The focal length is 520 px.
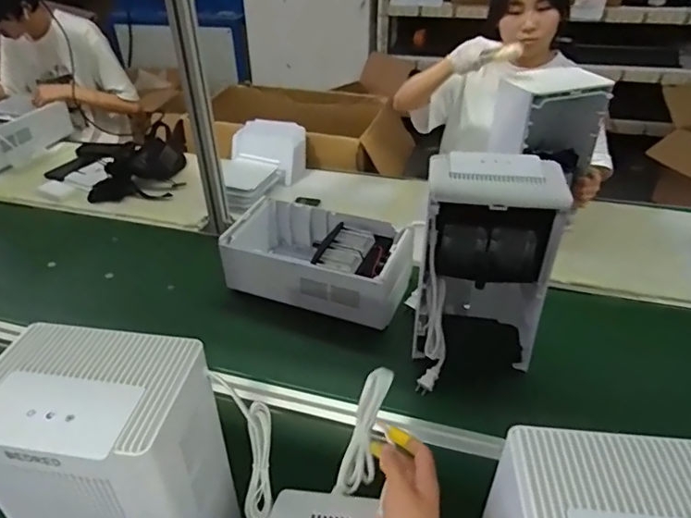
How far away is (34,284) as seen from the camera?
46.56 inches

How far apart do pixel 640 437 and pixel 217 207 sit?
3.393 feet

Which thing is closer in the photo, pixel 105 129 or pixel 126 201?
pixel 126 201

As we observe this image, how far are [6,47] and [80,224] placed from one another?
2.852ft

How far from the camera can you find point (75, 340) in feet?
1.648

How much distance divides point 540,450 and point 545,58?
3.935 feet

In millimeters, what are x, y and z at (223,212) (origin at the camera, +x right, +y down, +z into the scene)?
(-301, -115, 1267)

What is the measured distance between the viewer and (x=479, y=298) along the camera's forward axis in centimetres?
103.0

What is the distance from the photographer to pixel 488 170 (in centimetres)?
79.2

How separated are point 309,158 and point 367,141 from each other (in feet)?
0.607

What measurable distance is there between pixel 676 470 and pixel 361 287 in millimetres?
610

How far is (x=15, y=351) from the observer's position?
49.5 centimetres

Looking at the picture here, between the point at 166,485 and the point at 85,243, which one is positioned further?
the point at 85,243

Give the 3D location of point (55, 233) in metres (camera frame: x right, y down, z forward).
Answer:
(-0.734, -0.065, 1.288)

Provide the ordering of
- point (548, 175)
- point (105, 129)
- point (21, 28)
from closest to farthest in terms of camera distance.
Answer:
point (548, 175) → point (21, 28) → point (105, 129)

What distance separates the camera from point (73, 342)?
0.500 m

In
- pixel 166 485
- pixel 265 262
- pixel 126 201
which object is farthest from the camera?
pixel 126 201

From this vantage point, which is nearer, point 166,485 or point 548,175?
point 166,485

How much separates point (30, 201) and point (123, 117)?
24.49 inches

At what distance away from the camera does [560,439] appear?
42.2 cm

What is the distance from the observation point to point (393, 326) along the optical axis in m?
1.006

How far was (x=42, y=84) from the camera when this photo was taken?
172.0cm

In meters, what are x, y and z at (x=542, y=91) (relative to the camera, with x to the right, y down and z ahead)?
(0.395, -0.337, 1.060)
